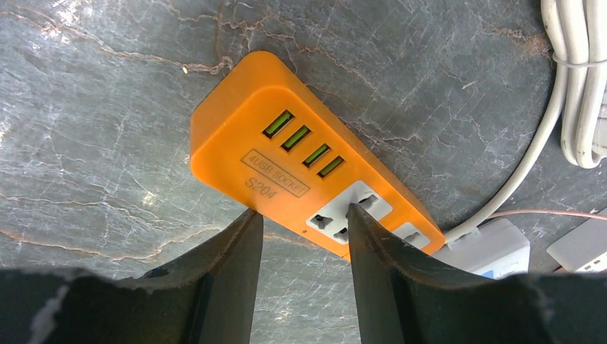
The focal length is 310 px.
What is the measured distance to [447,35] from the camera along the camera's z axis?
13.8 centimetres

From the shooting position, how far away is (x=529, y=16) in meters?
0.142

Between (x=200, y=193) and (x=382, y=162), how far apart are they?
101 mm

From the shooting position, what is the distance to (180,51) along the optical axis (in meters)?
0.114

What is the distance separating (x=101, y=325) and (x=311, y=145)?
89 mm

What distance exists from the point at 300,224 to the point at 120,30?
0.339ft

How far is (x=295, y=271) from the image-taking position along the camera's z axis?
0.226m

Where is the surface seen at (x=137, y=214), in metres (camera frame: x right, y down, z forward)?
(-0.087, 0.021, 0.156)

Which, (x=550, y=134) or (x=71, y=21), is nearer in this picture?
(x=71, y=21)

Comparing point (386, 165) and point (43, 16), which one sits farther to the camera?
point (386, 165)

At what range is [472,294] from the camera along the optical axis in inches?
1.67

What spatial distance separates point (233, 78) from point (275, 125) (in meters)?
0.026

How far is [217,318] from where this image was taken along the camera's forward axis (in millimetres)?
71

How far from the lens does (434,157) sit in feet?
0.610

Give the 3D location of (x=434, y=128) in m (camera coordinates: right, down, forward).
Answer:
(0.070, -0.025, 0.171)

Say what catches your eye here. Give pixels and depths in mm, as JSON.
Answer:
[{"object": "orange socket strip", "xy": [230, 137], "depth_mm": 105}]

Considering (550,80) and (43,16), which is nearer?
(43,16)

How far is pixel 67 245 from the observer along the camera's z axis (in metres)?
0.157
